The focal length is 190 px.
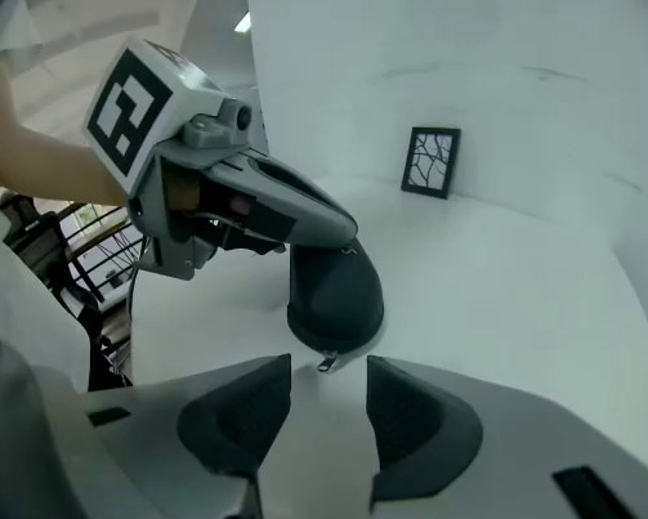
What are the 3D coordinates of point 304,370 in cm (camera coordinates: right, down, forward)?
(-1.4, 8.1, 13.0)

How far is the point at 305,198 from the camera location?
12.1 centimetres

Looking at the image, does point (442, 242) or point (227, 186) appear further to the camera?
point (442, 242)

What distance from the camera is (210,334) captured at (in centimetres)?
16.6

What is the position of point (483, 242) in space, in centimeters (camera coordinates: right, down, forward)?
(22.4, -2.4, 22.6)

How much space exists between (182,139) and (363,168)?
0.536m

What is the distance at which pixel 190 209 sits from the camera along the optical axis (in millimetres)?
107

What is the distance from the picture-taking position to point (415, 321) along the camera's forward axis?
0.150 meters

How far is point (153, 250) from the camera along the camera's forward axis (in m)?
0.127

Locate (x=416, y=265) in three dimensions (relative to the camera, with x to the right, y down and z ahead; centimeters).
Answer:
(10.6, 0.7, 20.8)

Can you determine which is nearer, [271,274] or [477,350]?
[477,350]

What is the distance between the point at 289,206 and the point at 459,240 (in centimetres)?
24.6

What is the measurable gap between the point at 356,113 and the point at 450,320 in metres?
0.560

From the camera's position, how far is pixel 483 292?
0.159m

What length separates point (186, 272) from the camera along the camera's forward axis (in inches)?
5.52

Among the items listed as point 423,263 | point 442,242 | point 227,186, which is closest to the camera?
point 227,186

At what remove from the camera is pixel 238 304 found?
198mm

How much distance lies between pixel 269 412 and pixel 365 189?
477 mm

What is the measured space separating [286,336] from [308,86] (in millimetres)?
736

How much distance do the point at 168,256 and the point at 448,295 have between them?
0.248 m

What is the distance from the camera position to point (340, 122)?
0.517 m

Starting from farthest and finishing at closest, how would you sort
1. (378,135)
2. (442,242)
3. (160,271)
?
(378,135)
(442,242)
(160,271)

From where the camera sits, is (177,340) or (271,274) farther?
(271,274)
